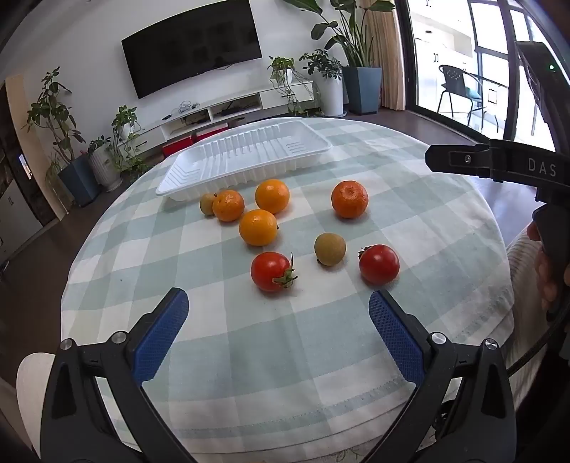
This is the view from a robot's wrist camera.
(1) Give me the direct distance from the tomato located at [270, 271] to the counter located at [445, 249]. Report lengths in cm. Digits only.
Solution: 17.1
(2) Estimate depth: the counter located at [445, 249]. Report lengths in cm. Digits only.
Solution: 17.0
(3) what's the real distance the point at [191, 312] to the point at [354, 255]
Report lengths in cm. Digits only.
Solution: 16.5
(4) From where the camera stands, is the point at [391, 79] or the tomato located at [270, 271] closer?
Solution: tomato located at [270, 271]
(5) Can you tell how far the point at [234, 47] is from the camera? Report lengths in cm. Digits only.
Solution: 160.0
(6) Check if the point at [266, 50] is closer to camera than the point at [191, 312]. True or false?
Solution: False
